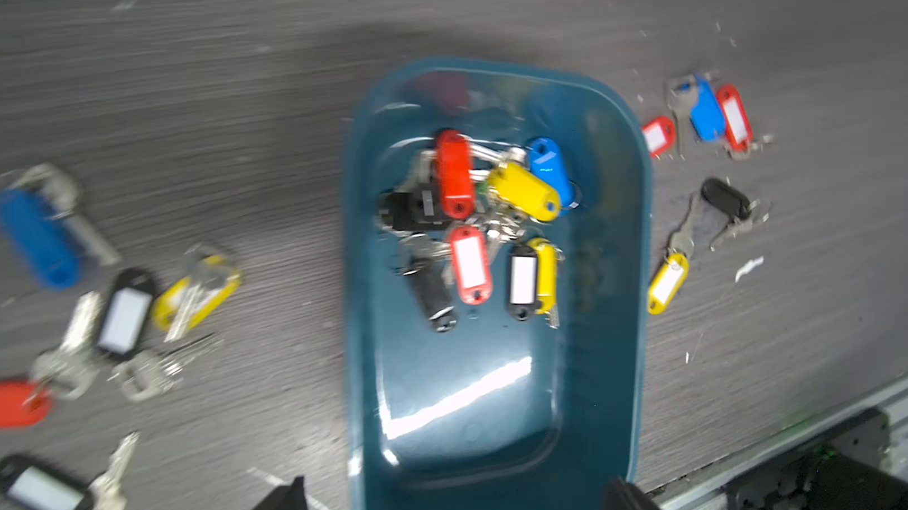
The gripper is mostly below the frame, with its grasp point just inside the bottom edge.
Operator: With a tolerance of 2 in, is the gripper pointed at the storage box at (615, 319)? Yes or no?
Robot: No
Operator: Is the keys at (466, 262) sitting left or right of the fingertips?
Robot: Right
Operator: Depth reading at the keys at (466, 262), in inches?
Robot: Approx. 9.5 in
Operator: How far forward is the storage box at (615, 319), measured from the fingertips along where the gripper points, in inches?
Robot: Approx. 5.3 in
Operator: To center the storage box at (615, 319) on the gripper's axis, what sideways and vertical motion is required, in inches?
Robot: 4.0 in to the right, then 1.0 in down
